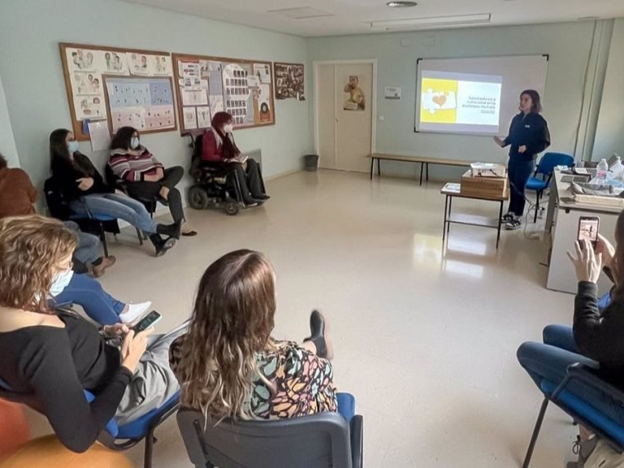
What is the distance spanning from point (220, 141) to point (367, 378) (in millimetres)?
3869

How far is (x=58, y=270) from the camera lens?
1159 millimetres

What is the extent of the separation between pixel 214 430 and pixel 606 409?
124 centimetres

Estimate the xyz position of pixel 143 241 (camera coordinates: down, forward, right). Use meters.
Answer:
(0.08, 4.35, -1.72)

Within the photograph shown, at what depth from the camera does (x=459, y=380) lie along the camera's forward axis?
2256mm

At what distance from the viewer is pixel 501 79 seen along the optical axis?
6.39m

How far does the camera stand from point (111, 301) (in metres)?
2.61

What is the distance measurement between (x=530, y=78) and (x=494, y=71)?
19.9 inches

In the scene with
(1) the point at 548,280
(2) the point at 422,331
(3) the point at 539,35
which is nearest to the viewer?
(2) the point at 422,331

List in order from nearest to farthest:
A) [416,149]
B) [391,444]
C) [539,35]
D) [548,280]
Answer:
[391,444]
[548,280]
[539,35]
[416,149]

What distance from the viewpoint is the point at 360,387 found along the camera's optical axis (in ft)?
7.26

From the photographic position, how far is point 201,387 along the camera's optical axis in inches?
41.4

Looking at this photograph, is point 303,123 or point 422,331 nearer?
point 422,331

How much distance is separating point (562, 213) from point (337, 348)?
77.5 inches

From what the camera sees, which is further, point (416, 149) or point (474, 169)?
point (416, 149)

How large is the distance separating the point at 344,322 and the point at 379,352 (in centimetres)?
39

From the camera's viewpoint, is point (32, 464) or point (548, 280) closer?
point (32, 464)

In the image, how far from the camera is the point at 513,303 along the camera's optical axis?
10.0ft

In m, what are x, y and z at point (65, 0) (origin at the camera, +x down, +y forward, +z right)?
(-2.16, 3.91, -2.28)

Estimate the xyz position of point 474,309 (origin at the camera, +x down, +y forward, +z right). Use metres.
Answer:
(0.52, 2.98, 1.12)

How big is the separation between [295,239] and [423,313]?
5.87 feet

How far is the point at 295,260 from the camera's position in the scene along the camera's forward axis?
12.6 feet

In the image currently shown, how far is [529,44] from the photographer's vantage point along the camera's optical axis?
242 inches
